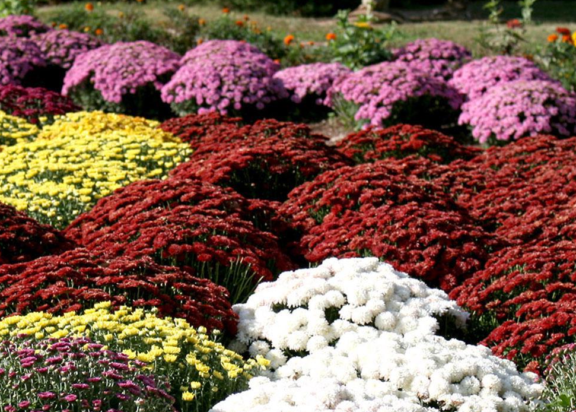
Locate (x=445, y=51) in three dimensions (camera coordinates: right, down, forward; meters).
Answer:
(1.50, -1.47, 12.09)

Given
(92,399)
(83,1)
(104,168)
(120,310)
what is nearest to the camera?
(92,399)

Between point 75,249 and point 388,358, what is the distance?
176 centimetres

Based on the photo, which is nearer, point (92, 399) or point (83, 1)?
point (92, 399)

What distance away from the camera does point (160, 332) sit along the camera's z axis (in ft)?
18.0

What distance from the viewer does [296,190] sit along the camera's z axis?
26.0 feet

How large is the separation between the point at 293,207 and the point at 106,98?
4496mm

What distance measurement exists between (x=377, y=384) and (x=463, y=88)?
6.14m

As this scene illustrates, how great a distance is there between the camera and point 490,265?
6766 millimetres

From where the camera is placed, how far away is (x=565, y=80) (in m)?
11.7

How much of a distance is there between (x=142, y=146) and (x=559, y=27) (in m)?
9.87

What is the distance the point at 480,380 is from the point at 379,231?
1.73 metres

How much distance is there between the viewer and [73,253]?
6227 millimetres

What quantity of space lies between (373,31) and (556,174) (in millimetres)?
4570

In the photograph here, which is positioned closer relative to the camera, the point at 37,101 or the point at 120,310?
the point at 120,310

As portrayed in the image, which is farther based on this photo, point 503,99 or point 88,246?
point 503,99

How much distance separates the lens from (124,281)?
19.5 feet

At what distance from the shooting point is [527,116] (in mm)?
10289

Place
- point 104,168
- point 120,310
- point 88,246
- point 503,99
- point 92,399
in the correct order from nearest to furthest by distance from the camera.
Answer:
point 92,399 → point 120,310 → point 88,246 → point 104,168 → point 503,99

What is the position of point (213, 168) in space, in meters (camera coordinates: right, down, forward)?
(-0.49, -0.25, 8.08)

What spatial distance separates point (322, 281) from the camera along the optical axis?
630cm

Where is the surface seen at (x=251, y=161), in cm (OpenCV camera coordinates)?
(-24, -30, 829)

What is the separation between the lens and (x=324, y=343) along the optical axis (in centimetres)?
597
